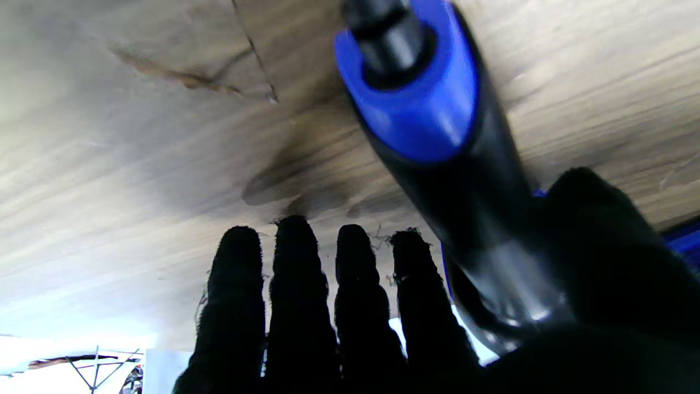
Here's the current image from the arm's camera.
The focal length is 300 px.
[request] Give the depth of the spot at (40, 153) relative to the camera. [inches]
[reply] Close to 3.8 in.
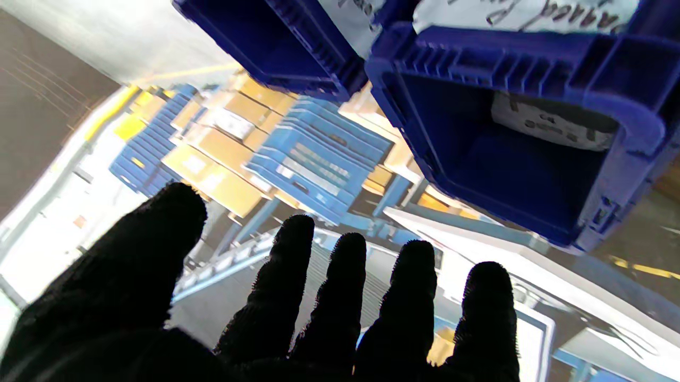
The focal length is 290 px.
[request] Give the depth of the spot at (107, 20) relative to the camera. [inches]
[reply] Close to 26.1 in.
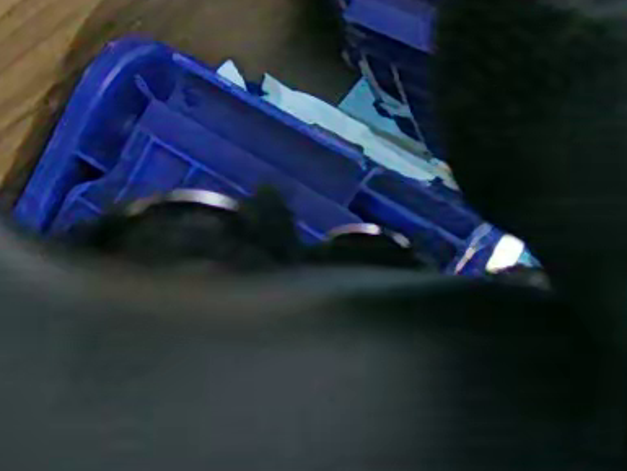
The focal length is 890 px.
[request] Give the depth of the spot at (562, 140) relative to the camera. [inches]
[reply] Close to 2.7 in.
